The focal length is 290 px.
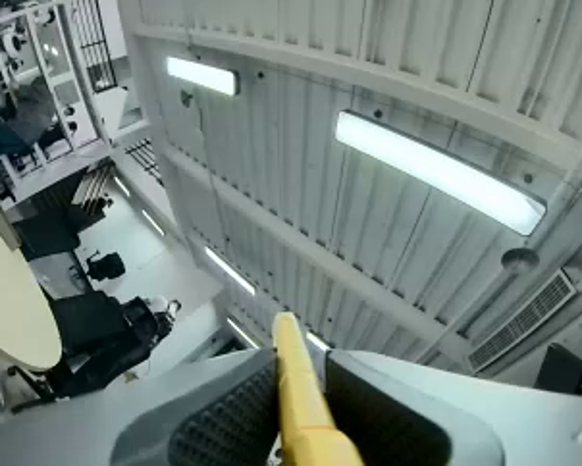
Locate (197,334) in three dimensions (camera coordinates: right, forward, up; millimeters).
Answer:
(-2227, 6693, -2443)

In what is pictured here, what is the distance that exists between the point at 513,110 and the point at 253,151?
2469 millimetres

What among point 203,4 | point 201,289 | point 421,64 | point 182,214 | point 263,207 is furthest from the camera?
point 201,289

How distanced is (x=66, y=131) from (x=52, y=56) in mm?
6371

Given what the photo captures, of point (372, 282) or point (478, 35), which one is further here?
point (372, 282)

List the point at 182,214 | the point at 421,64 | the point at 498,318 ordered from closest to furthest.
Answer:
the point at 421,64 < the point at 498,318 < the point at 182,214

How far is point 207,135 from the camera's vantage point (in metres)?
3.621

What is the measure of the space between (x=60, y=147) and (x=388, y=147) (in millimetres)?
6238

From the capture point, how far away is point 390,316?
8.943 feet

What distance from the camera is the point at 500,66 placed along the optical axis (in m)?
1.150

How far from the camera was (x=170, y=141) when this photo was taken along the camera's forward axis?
454.0 centimetres

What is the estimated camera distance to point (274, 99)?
2416mm

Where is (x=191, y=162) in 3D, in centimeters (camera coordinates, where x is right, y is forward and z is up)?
(-152.5, 424.5, 106.3)

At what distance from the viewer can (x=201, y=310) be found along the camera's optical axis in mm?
6371

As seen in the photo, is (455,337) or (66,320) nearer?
(66,320)

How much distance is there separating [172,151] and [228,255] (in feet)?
7.297

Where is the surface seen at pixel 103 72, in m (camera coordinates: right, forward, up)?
(-6.010, 7.496, 4.985)

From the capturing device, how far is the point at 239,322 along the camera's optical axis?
22.403ft

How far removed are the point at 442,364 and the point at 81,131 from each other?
8.567 meters

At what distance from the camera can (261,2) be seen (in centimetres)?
188.4

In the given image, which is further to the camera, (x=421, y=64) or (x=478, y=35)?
(x=421, y=64)

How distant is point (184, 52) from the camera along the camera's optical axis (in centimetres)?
292.3

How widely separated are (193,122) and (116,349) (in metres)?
2.981
